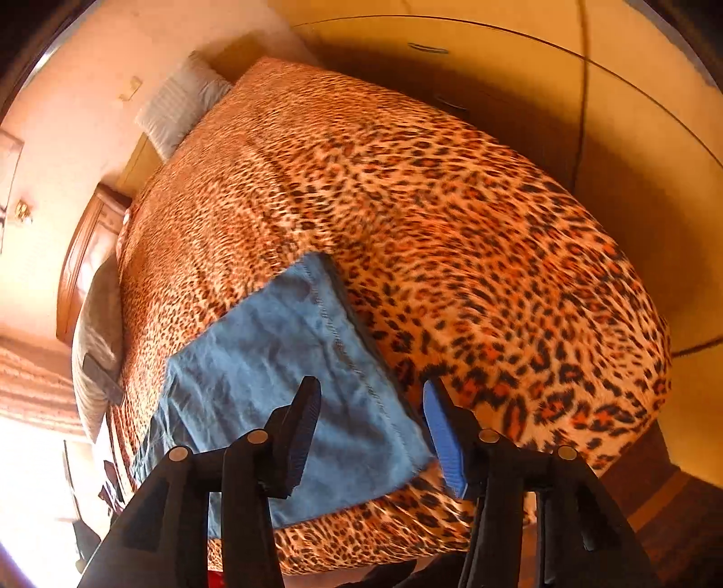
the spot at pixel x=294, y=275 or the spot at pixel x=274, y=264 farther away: The spot at pixel x=274, y=264.
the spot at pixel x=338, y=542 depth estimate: 0.19 meters.
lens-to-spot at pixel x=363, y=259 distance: 0.26 meters.
